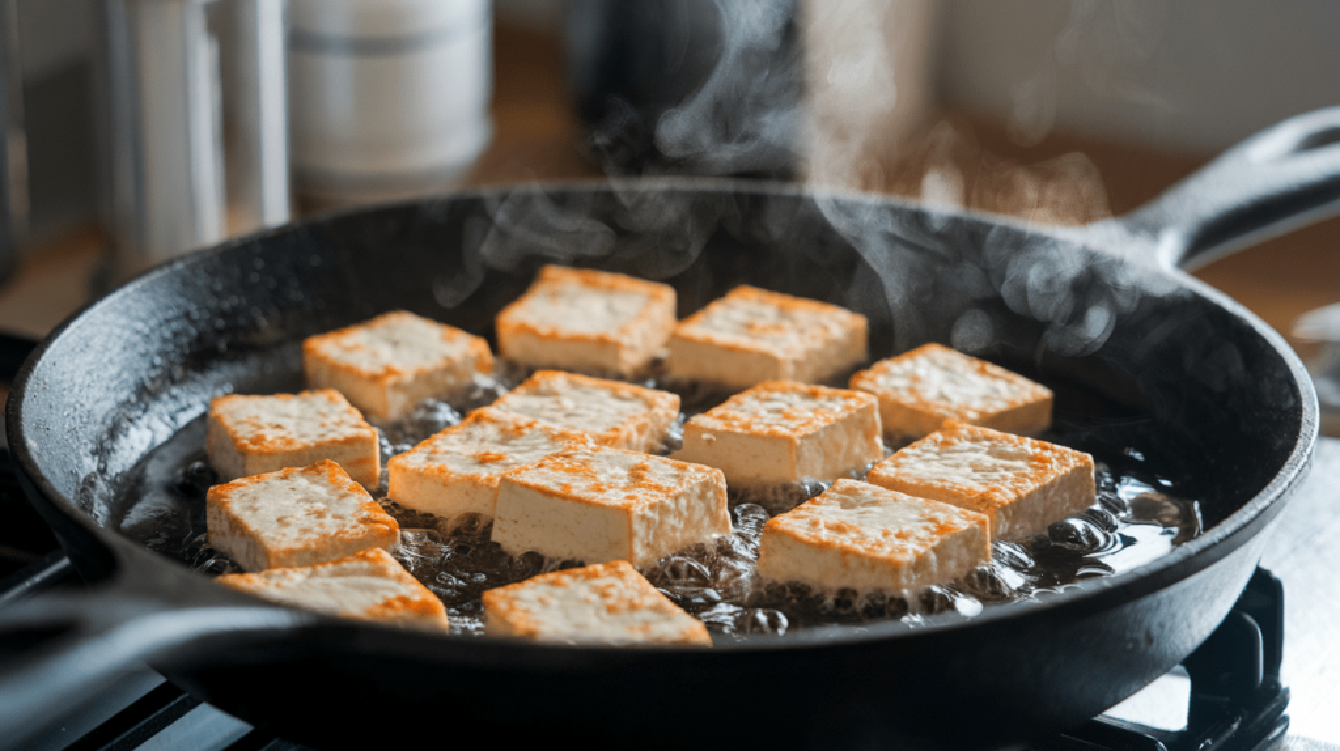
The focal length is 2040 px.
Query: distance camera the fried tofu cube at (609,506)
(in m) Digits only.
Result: 0.43
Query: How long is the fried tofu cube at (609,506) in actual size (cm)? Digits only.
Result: 5
